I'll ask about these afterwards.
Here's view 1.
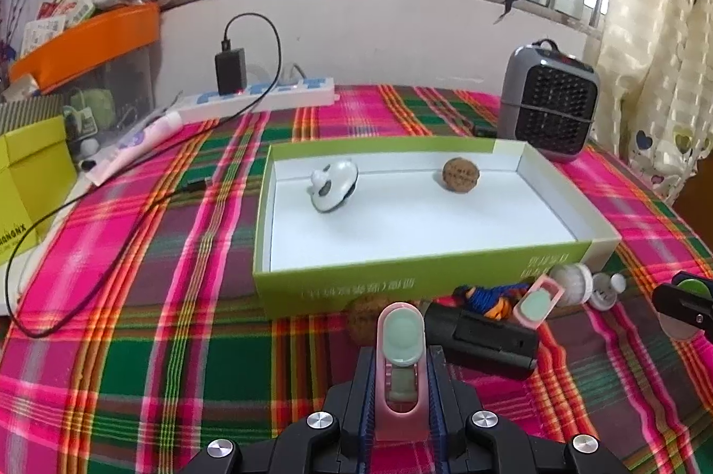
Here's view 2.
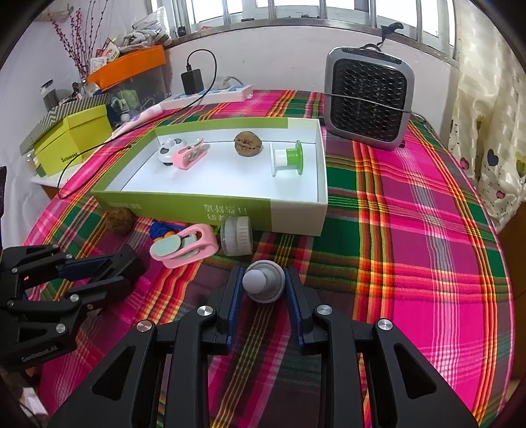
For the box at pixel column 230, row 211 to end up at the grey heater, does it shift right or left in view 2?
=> right
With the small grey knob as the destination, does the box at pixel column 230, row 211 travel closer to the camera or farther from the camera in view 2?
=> closer
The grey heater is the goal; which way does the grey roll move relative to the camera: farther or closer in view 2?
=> farther
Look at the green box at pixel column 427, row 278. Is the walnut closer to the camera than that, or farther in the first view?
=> farther
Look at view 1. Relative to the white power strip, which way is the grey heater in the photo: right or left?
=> right
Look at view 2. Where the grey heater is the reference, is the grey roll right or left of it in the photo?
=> left
